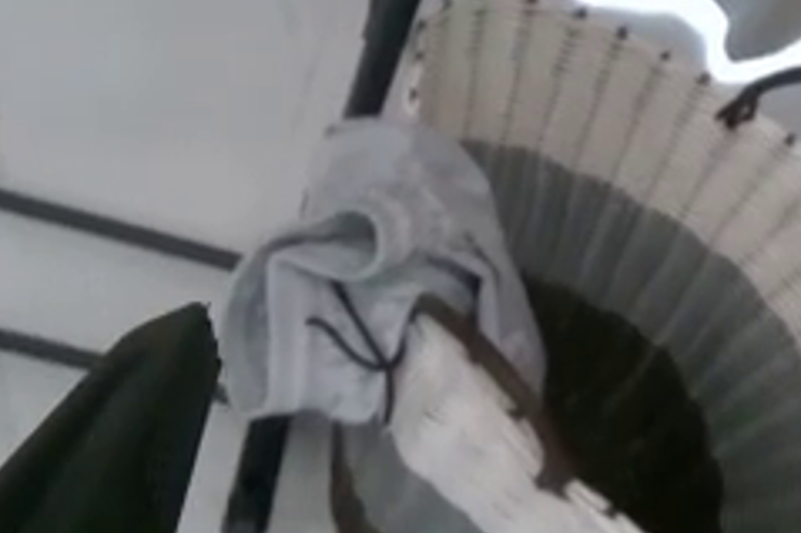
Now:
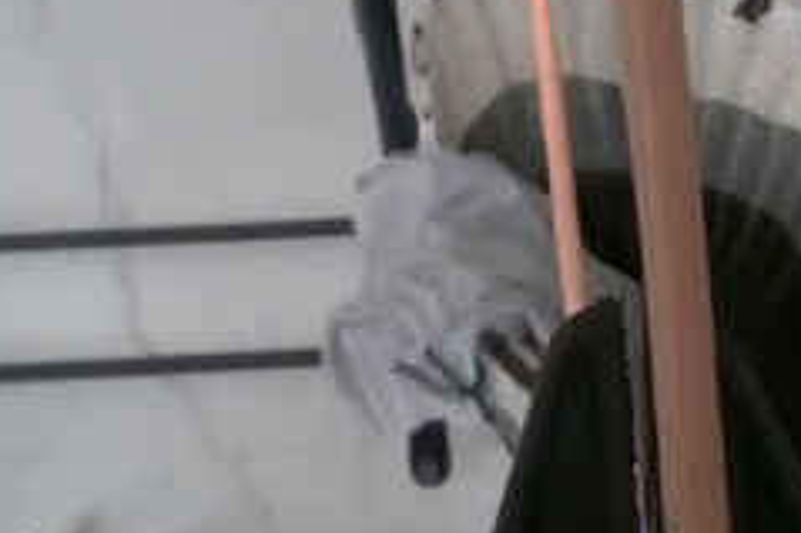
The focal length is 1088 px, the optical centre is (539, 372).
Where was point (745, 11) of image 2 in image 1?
[728, 116]
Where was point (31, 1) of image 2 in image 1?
out of view
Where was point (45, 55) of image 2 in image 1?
out of view
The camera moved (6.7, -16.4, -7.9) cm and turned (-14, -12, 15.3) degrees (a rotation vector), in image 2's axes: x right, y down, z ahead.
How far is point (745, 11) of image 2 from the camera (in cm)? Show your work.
In image 1: (728, 116)
Lens distortion: small
With the camera's turn undone = (728, 116) rotated by (14, 12, -15.3) degrees = (879, -294)
Shift in y = -294 − 11 = -305 px
Pixels from centre = -294 − 372 = -666 px
Depth = (focal length × move down − pixels from centre × move ahead) / shift = (1088 × (-16.4) − (-666) × (-7.9)) / (-305) = (-17843.2 − 5261.4) / (-305) = -23104.6 / (-305) = 75.8 cm
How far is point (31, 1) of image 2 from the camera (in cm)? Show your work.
In image 1: out of view, so can't triangulate
Depth by eye ≈ 122.9 cm
